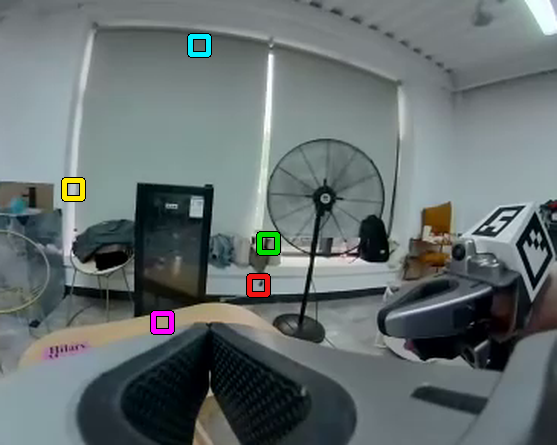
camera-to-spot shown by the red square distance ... 2.10 metres
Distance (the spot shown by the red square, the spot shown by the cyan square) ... 2.37 metres
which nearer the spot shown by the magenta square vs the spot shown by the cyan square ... the spot shown by the magenta square
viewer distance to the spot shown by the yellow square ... 1.47 metres
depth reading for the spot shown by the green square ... 2.13 metres
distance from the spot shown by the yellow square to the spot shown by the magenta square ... 1.58 metres
